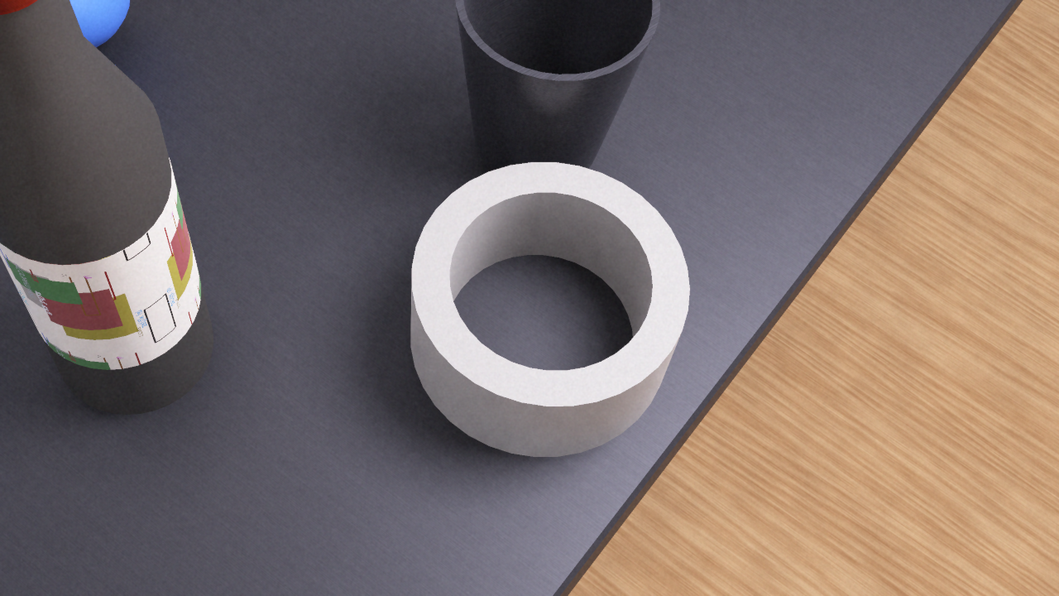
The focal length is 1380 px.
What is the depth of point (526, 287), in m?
0.565
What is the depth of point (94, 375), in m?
0.494
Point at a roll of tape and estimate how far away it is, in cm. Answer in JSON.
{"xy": [569, 231], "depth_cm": 55.4}
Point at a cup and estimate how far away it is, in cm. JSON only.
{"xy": [547, 102], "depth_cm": 51.8}
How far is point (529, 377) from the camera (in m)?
0.493
